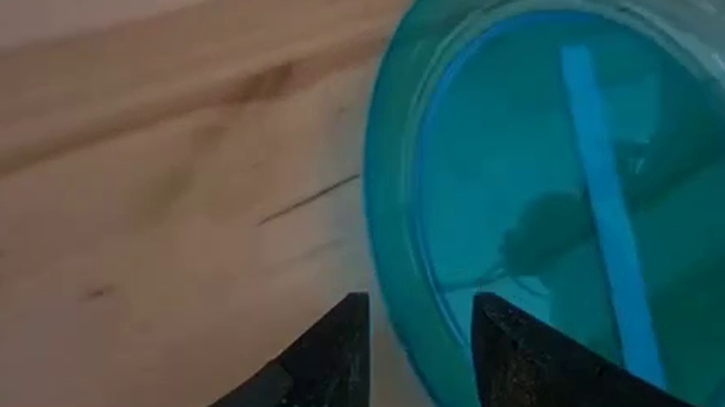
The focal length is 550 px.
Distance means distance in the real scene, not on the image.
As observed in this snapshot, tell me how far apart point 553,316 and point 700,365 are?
0.05 meters

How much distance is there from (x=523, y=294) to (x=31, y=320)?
0.354 feet

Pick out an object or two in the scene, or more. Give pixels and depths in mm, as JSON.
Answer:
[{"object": "small teal plate", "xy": [610, 186], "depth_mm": 156}]

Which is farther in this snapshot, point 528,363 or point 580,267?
point 580,267

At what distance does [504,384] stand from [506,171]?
0.07 metres

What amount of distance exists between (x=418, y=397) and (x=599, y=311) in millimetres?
59

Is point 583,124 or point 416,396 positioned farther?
point 583,124

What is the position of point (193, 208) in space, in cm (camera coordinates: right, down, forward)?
(-3.5, 0.1, 11.4)

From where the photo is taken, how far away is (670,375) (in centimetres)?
14.8

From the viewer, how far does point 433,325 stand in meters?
0.13

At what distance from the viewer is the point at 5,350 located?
0.10m

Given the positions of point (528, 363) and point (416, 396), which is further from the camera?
point (416, 396)

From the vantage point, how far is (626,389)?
0.212ft

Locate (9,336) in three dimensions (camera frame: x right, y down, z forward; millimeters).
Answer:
(-62, 23, 96)

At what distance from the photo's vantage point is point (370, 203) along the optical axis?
0.13m

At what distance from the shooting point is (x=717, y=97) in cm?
18.0

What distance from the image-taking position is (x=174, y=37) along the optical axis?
0.12 metres

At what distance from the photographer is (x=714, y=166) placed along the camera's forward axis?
17.3 centimetres
